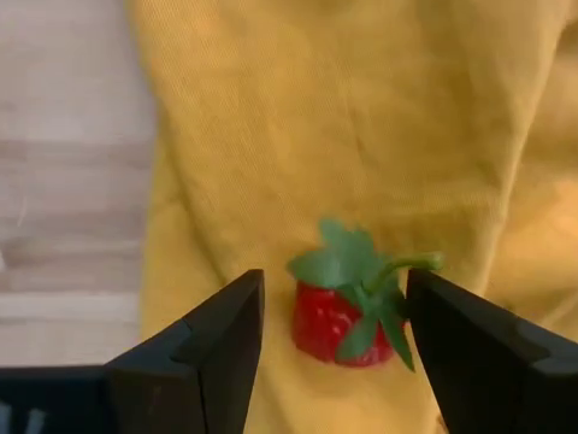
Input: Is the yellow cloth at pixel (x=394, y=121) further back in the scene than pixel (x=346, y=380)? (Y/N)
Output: N.
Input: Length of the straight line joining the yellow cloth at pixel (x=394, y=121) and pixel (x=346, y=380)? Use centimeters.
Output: Roughly 8.1 cm.
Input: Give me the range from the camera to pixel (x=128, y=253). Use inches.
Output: Roughly 5.4 in.
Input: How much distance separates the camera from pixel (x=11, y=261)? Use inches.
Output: Roughly 5.5 in.
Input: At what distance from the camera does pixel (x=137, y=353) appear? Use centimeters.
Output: Roughly 6.3 cm.
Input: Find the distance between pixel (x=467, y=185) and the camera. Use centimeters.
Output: Roughly 10.1 cm.
